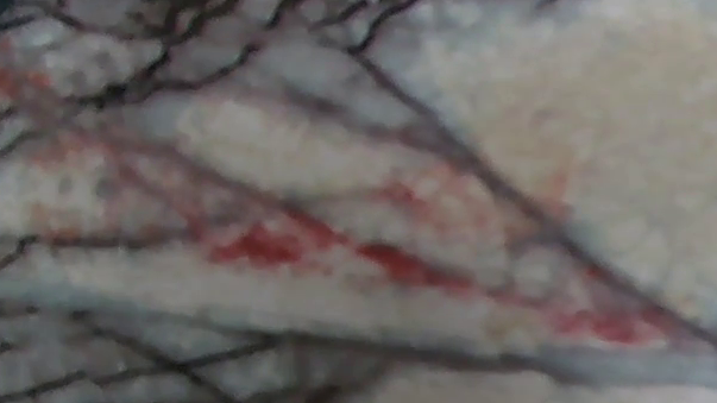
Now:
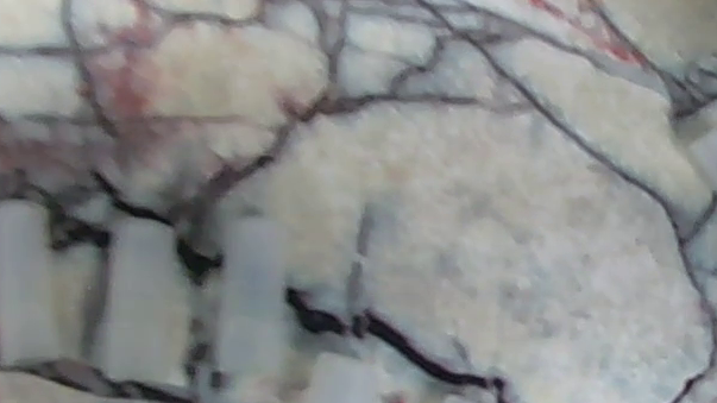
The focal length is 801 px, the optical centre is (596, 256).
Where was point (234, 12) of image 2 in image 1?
out of view
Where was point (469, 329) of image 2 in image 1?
out of view
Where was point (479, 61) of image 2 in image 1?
out of view
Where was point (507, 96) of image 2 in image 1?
out of view
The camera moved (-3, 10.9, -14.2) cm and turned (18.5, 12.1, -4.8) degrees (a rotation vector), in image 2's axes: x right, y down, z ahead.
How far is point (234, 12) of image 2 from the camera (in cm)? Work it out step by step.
Match in image 1: out of view, so can't triangulate
Depth ≈ 18.8 cm
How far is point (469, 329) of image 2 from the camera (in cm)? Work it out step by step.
Match in image 1: out of view, so can't triangulate
Depth ≈ 20.3 cm
